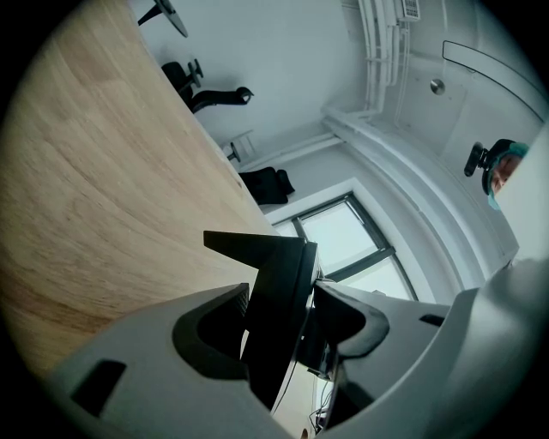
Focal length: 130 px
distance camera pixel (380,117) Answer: Close to 150.0 cm.
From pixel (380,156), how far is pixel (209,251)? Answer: About 164.4 cm apart.
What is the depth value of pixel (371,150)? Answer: Close to 114.9 cm.
